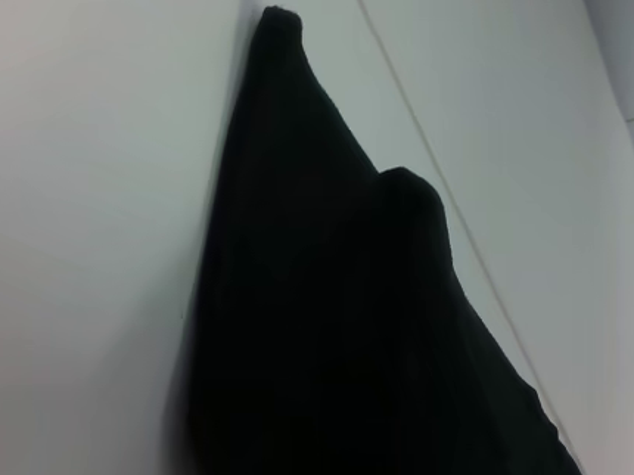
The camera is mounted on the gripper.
Input: How much greater is the camera distance to point (584, 130) than to point (201, 44)?
[1] 51.2 centimeters
[2] 77.5 centimeters
[3] 117.2 centimeters
[4] 177.5 centimeters
Output: [1] 51.2 centimeters
Input: How much greater is the camera distance to point (599, 186) than to point (252, 103)?
[1] 50.8 centimeters
[2] 173.3 centimeters
[3] 320.2 centimeters
[4] 93.8 centimeters
Output: [1] 50.8 centimeters
Input: How much greater is the camera distance to point (600, 118) than to point (350, 81)?
[1] 51.6 centimeters
[2] 348.3 centimeters
[3] 97.5 centimeters
[4] 184.3 centimeters
Output: [1] 51.6 centimeters
